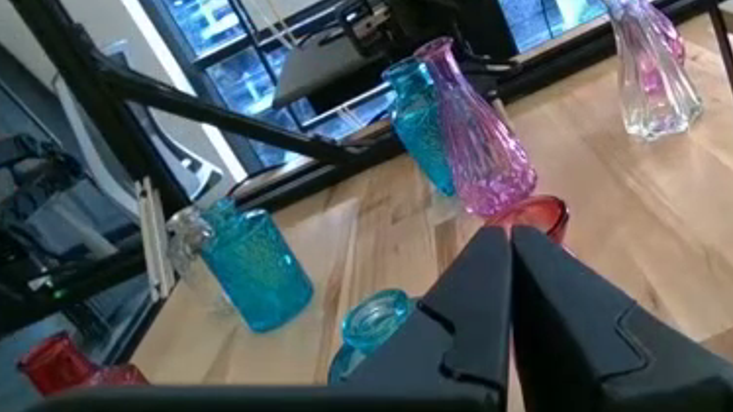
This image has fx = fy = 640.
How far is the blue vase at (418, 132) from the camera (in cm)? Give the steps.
Real size ~ 10.7 cm
Opposite edges: (404, 62), (428, 177)
Size in pixels = sqrt((428 - 404)**2 + (177 - 62)**2) = 117 px
Distance = focal length * real size / size in pixels = 640 * 10.7 / 117 = 58.5 cm
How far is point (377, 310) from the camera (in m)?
0.285
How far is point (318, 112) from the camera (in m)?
1.145
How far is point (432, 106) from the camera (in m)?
0.560
